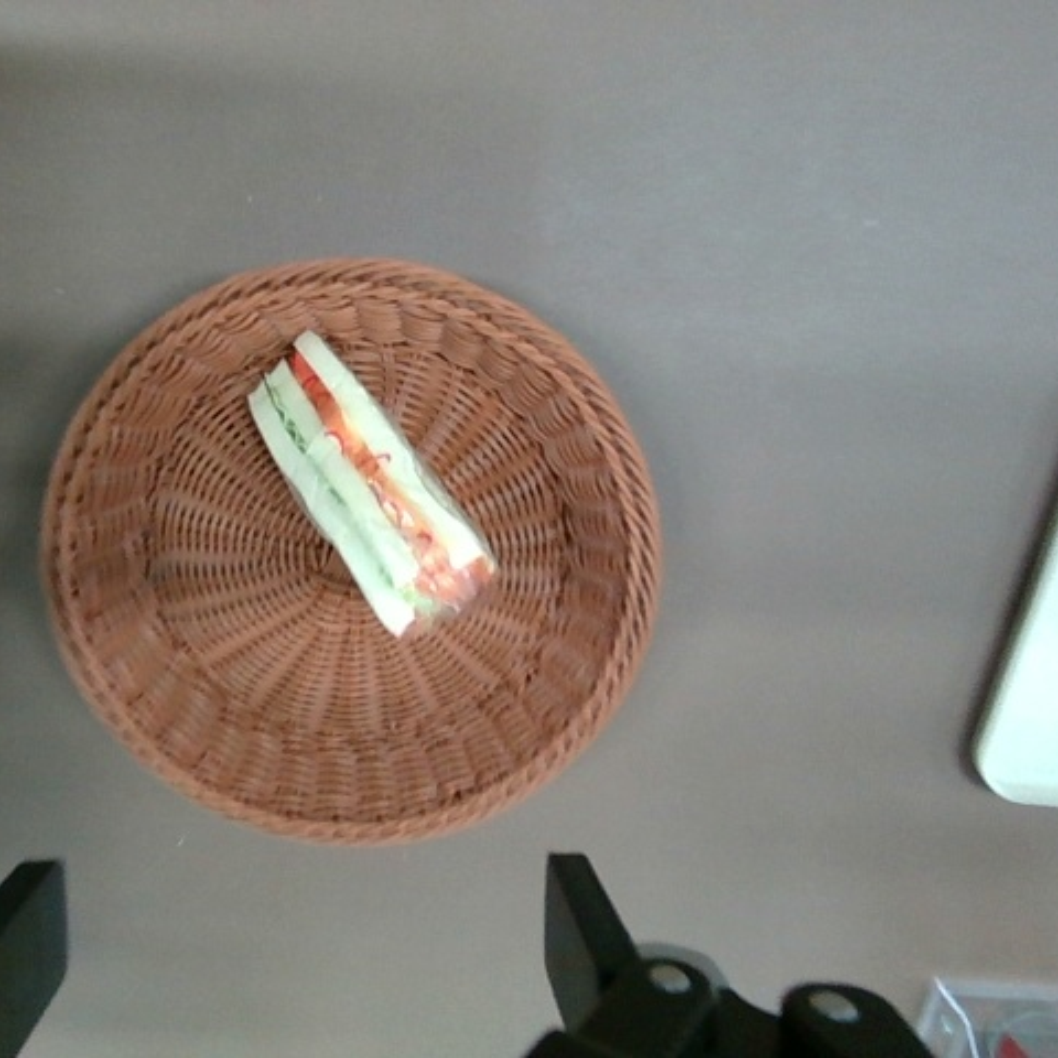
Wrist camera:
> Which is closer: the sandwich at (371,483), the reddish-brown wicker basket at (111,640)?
sandwich
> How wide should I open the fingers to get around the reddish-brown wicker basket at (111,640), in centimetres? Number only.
29.4
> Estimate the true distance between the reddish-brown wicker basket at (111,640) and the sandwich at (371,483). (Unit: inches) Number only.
6.9
